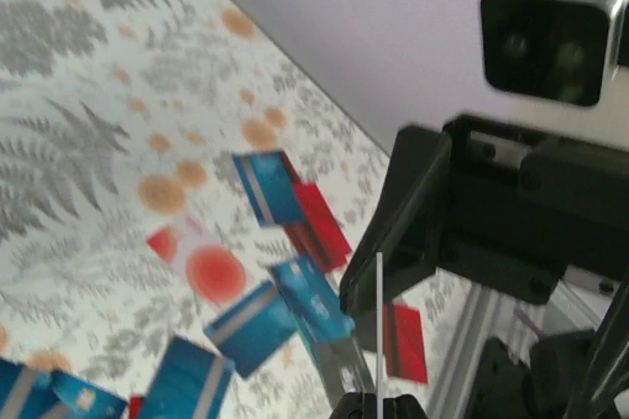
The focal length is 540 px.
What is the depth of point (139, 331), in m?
0.391
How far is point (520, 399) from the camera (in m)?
0.522
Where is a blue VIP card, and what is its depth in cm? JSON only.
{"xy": [195, 372], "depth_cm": 39.9}
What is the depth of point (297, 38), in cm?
71.9
